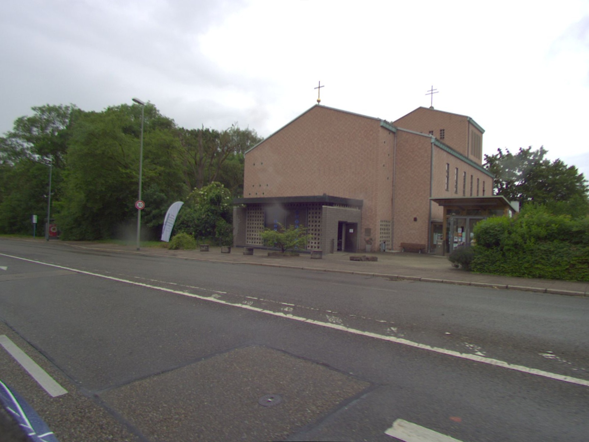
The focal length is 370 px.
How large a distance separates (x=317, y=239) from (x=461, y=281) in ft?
51.9

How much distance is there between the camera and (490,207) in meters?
24.6

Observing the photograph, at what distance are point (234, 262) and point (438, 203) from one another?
18600 millimetres

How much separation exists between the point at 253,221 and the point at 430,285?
70.9 ft

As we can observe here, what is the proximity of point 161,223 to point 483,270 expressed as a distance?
27883 millimetres

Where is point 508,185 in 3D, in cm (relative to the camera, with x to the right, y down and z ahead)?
(3194, -509, 5382)

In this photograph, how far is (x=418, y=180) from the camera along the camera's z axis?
28.0 m

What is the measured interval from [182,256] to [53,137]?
50.6 meters

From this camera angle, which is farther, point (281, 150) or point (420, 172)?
point (281, 150)

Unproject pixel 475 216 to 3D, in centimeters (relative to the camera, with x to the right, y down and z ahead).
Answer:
(1204, -31, 2400)

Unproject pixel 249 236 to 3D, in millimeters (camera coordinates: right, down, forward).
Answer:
(-3804, 1290, 31210)

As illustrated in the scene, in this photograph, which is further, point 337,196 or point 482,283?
point 337,196

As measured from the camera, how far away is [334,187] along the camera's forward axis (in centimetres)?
2995

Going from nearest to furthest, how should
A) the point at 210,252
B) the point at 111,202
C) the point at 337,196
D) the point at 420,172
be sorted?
1. the point at 210,252
2. the point at 420,172
3. the point at 337,196
4. the point at 111,202

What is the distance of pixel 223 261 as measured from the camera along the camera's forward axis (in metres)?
19.0

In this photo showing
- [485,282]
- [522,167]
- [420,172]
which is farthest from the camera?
[522,167]

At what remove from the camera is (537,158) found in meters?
51.8

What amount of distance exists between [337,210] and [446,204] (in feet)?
24.2

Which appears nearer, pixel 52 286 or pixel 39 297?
pixel 39 297

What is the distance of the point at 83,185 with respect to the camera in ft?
111

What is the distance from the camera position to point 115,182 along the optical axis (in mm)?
34346

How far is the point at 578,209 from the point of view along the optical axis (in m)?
20.1

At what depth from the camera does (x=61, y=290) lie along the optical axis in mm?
8730
